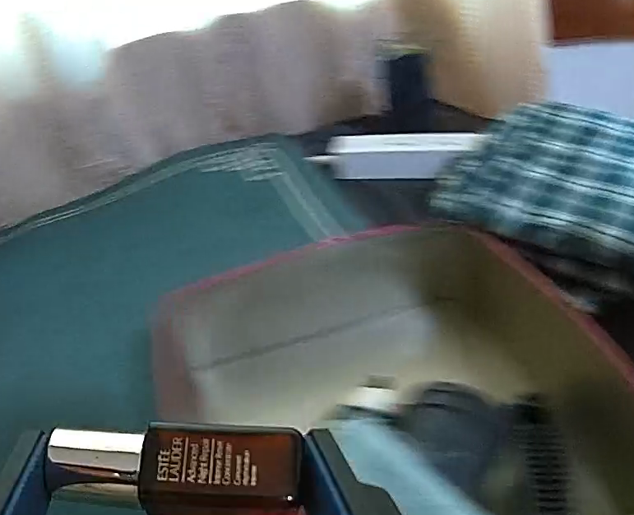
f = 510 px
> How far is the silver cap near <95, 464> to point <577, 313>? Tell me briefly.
roughly 20.1 cm
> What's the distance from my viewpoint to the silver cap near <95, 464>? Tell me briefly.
About 9.5 cm.
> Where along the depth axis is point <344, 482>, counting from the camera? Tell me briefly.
9.5 cm.
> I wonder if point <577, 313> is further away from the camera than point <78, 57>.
no
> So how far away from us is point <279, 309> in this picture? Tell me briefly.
Roughly 27.9 cm.
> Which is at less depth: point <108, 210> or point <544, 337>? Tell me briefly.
It's point <544, 337>.
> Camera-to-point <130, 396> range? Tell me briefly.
About 27.1 cm.
